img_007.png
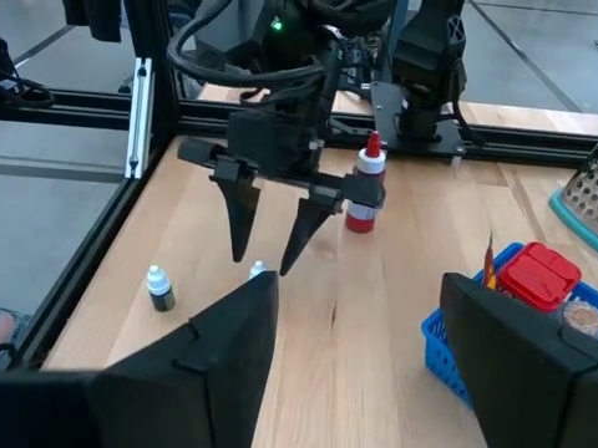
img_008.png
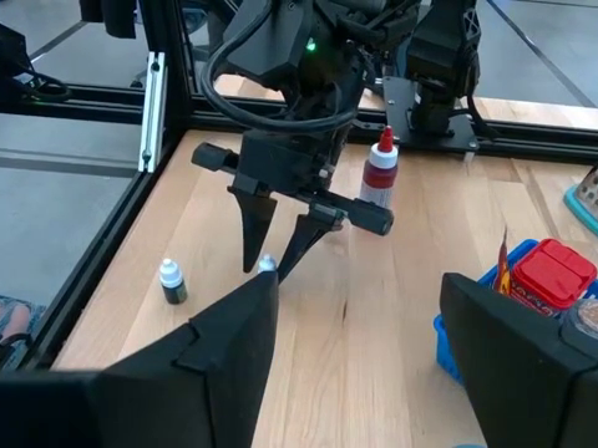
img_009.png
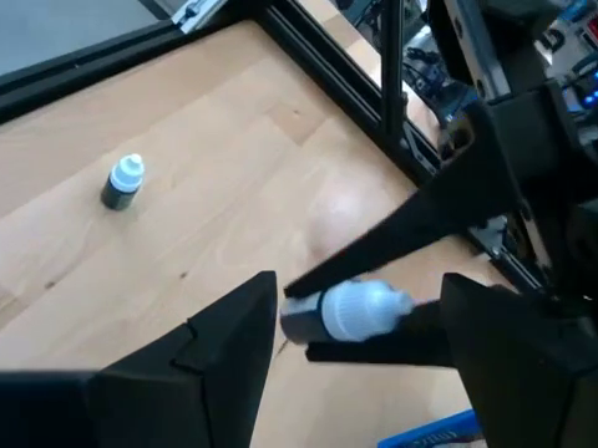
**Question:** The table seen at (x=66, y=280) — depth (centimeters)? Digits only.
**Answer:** 24.3

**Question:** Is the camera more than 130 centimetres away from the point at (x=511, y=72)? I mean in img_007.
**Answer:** yes

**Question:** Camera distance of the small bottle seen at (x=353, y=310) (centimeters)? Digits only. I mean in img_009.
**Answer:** 11.5

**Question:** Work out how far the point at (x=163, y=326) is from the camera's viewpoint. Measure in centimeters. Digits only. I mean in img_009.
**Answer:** 26.0

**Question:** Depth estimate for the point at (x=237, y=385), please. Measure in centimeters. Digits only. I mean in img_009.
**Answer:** 7.4

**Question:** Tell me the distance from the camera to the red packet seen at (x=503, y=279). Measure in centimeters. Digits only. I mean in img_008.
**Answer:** 30.3

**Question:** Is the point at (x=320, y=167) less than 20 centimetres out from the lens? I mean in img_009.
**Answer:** no

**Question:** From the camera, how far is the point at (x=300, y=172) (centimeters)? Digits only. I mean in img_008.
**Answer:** 28.6

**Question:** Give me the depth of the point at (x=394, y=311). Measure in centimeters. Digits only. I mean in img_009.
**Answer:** 11.5

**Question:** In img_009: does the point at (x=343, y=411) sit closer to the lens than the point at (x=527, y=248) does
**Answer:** no

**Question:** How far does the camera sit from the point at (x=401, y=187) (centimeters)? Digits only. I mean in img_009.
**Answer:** 48.1

